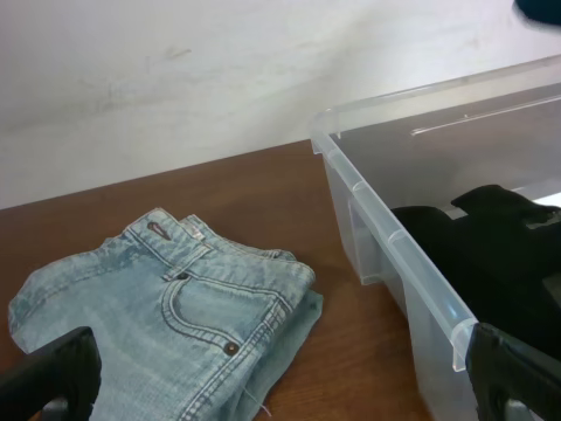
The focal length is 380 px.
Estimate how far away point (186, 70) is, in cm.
55.6
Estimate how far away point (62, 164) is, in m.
0.596
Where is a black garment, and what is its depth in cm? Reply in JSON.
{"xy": [517, 243], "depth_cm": 25.6}
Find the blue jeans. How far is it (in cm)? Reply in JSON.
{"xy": [198, 305], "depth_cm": 30.0}
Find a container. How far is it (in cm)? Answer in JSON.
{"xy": [540, 128], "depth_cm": 37.8}
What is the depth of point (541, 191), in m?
0.400
